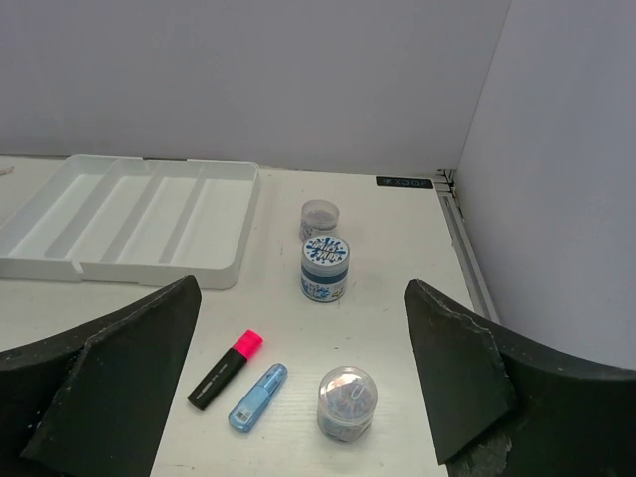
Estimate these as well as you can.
Along the gripper's forward direction, how far do the fingertips have left to the pastel blue highlighter near [256, 399]?
A. 3.3 in
B. 2.1 in
C. 5.3 in
D. 8.4 in
=> B
In this image, how far are the gripper's fingertips from the pink cap near [250, 342]?
A. 8.1 in
B. 13.5 in
C. 2.9 in
D. 4.8 in
=> B
Find the left/right offset of the pastel blue highlighter near [256, 399] relative to the tips of the gripper.
A. left: 2.4 in
B. right: 2.4 in
=> A
Give me the depth of the blue-labelled jar near [325, 252].
A. 42.1 in
B. 29.0 in
C. 61.1 in
D. 20.0 in
=> D
